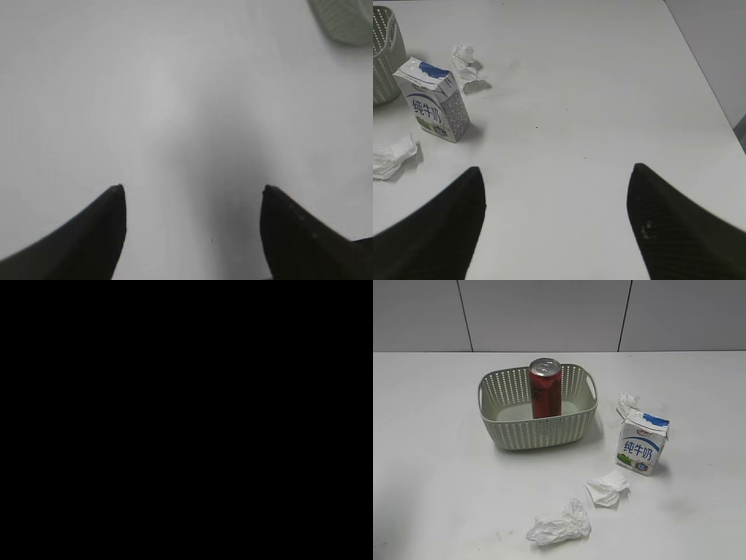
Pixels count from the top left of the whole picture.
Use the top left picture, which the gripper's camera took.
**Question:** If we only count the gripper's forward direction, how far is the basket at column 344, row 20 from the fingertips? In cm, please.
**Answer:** 18.1 cm.

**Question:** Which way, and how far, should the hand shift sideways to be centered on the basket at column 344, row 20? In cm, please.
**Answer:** Right: 14.0 cm.

